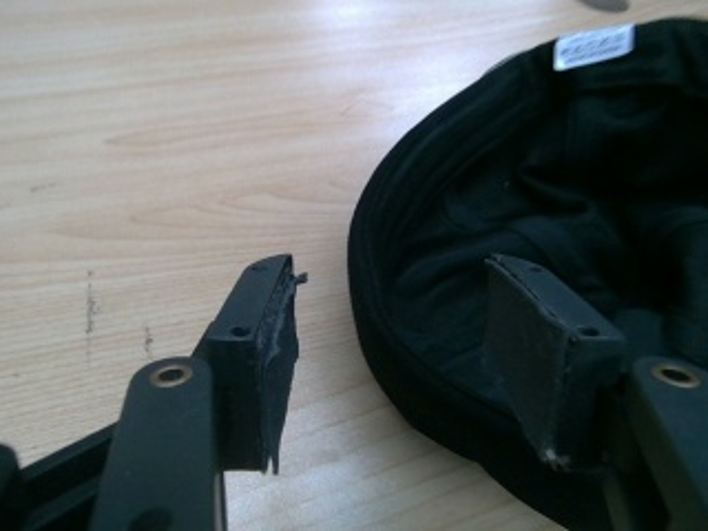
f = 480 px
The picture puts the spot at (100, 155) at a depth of 22.7 cm.
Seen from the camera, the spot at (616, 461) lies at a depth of 7.0 cm.
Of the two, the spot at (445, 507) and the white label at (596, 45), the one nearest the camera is the spot at (445, 507).
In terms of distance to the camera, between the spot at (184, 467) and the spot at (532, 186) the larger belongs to the spot at (532, 186).
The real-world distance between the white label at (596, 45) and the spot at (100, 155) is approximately 22.8 cm.
